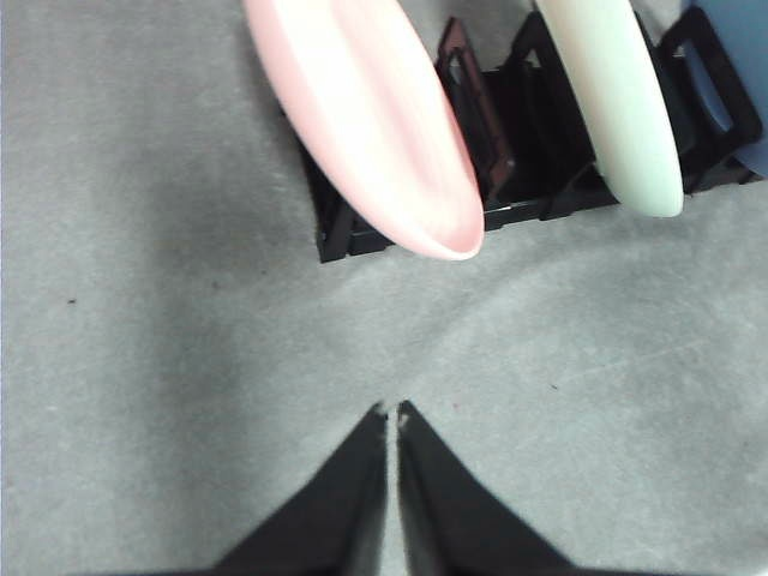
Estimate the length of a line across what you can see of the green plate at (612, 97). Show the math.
Physical span ≈ 4.0 cm
Edge pixels: (582, 116), (660, 87)
Span in the image = √((660 − 582)² + (116 − 87)²) = 83 px
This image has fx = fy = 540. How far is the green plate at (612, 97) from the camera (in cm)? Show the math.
Distance from the camera = focal length × physical span ÷ span in the image = 540 × 4.0 ÷ 83 = 26.0 cm
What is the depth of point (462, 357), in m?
0.338
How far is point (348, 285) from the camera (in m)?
0.336
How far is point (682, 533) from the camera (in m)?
0.335
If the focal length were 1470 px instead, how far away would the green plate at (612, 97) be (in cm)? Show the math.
Distance from the camera = focal length × physical span ÷ span in the image = 1470 × 4.0 ÷ 83 = 70.8 cm
